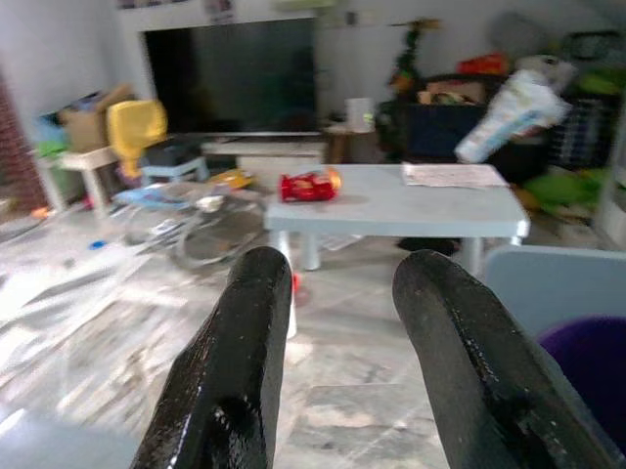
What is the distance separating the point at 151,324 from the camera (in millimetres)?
1403

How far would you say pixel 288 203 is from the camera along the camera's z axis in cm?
122.4

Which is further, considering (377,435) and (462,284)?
(377,435)

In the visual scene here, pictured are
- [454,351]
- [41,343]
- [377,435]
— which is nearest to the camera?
[454,351]

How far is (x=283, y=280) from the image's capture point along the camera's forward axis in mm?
84

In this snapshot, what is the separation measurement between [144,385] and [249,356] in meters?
1.291

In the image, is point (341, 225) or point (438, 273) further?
point (341, 225)

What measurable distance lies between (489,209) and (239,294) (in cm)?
118.2

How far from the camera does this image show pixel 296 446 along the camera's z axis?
0.984 metres

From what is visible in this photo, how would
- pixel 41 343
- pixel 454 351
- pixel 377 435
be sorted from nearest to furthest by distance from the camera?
1. pixel 454 351
2. pixel 377 435
3. pixel 41 343

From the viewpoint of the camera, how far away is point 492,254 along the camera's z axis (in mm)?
591

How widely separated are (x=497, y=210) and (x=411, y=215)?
0.246m

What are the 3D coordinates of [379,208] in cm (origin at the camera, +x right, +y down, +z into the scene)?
(18.6, -7.1, 117.6)

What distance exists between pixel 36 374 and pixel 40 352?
0.340ft

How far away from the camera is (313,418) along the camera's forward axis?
104.6 centimetres

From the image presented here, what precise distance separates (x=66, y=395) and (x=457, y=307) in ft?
4.599

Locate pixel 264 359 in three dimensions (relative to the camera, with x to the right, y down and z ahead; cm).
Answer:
(-0.8, 1.9, 6.1)

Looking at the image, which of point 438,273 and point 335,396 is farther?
point 335,396

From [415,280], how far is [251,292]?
0.127 ft

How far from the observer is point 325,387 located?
3.696 feet

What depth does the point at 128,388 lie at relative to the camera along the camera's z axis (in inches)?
45.83

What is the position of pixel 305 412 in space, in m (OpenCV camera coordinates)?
(-0.028, 0.482, 1.061)

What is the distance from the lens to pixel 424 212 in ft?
3.720
